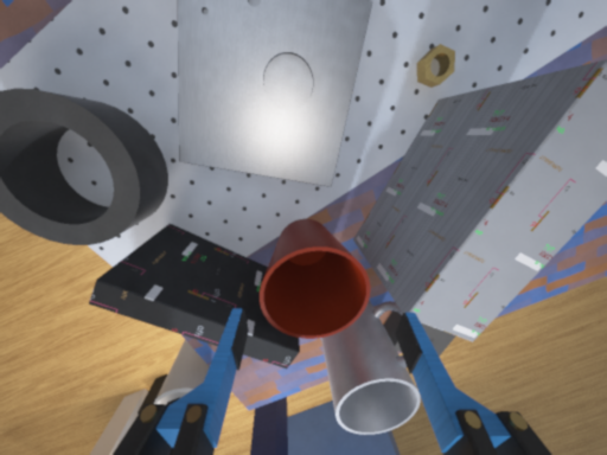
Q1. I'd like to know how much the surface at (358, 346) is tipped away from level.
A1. 90 degrees.

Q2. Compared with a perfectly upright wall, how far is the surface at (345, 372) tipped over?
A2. 0 degrees.

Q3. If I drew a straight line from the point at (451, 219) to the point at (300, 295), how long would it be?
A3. 6 inches.

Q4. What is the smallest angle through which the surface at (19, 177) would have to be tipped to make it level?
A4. 90 degrees.

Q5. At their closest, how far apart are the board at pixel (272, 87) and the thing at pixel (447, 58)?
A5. 2 inches.

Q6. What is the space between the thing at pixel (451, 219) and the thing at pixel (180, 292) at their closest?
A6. 3 inches.

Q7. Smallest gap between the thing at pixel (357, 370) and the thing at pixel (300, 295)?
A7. 2 inches.

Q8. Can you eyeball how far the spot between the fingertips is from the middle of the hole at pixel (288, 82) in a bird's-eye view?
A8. 5 inches.

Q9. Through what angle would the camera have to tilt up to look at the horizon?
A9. 68 degrees.

